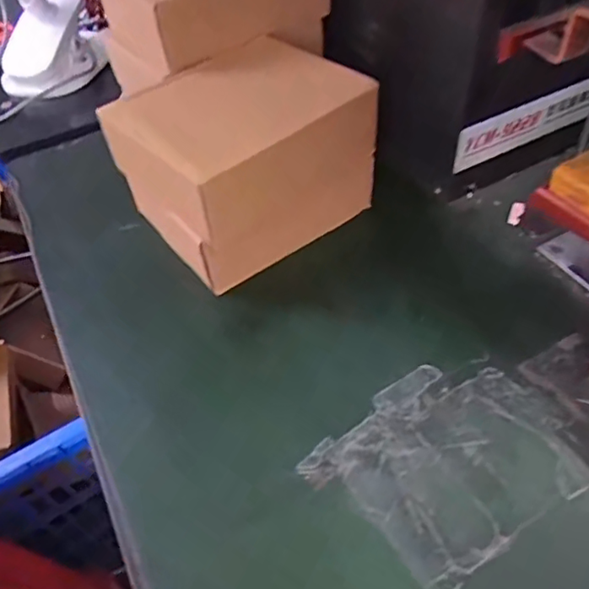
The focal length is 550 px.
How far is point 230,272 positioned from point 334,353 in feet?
0.325

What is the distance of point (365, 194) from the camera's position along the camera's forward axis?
0.465m

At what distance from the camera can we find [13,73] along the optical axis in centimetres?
65.1

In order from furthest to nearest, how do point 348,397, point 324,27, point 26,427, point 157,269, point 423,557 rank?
point 26,427, point 324,27, point 157,269, point 348,397, point 423,557

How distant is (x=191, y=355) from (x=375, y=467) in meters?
0.148

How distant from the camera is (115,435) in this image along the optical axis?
344 mm

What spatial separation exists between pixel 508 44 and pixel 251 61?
198mm

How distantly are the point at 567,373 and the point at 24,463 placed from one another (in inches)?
25.84

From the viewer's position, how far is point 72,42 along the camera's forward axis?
2.189 ft

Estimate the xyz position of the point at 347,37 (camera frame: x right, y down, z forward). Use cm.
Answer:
(4.8, -23.3, 50.0)

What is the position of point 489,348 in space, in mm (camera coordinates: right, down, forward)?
(131, 37, 372)

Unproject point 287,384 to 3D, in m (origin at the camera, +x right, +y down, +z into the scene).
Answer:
(-0.005, 0.059, 0.363)

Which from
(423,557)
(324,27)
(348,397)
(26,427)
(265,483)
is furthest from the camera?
(26,427)

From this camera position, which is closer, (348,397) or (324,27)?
(348,397)

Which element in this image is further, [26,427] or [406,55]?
[26,427]

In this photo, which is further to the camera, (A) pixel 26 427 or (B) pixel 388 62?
(A) pixel 26 427

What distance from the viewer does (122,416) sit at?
35.4 cm

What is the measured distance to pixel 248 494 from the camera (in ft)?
1.042

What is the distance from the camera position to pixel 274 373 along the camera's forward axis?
369 mm

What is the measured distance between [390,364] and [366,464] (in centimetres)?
7.4

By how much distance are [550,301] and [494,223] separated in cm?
8.3

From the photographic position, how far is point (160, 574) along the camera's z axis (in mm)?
288

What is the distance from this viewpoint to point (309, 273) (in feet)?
1.478
